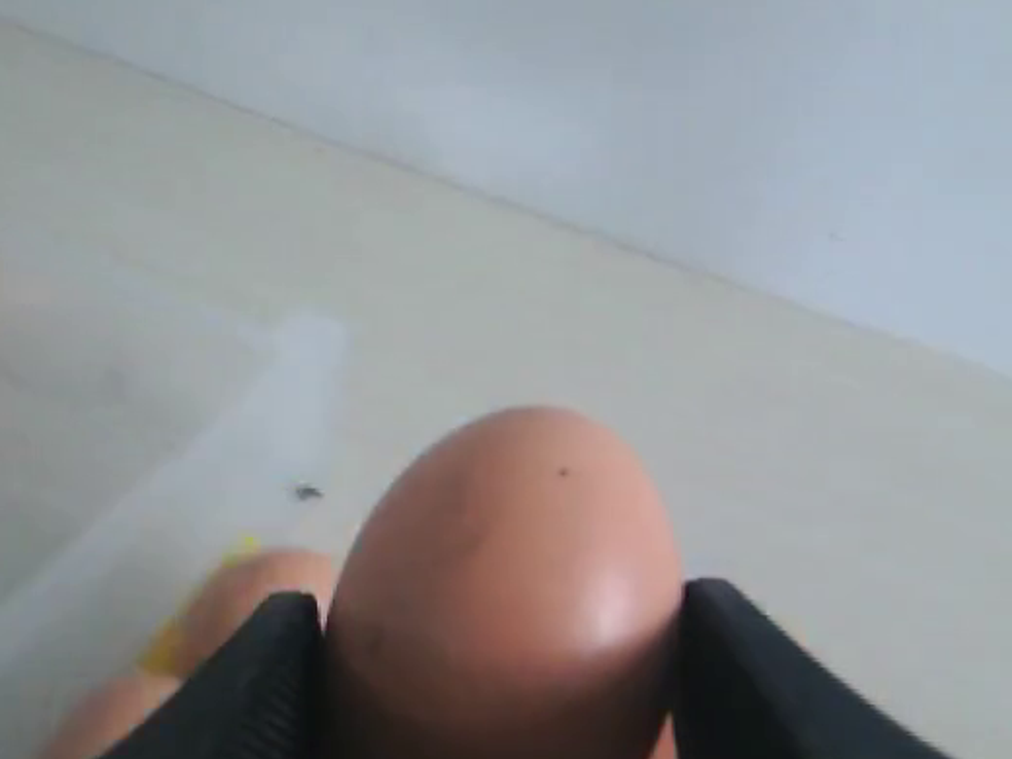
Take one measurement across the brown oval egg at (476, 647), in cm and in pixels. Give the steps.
True size ≈ 3.8 cm
Endpoints: (327, 628), (666, 672)
Size in pixels = √((666 − 327)² + (672 − 628)²) = 342 px
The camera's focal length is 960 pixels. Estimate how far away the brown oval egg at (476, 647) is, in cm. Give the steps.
Depth = focal length × true size ÷ size in pixels = 960 × 3.8 ÷ 342 = 10.7 cm
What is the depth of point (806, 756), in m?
0.078
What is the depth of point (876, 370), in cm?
45.7
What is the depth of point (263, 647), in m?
0.100
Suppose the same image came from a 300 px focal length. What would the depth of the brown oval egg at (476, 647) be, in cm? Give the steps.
Depth = focal length × true size ÷ size in pixels = 300 × 3.8 ÷ 342 = 3.3 cm
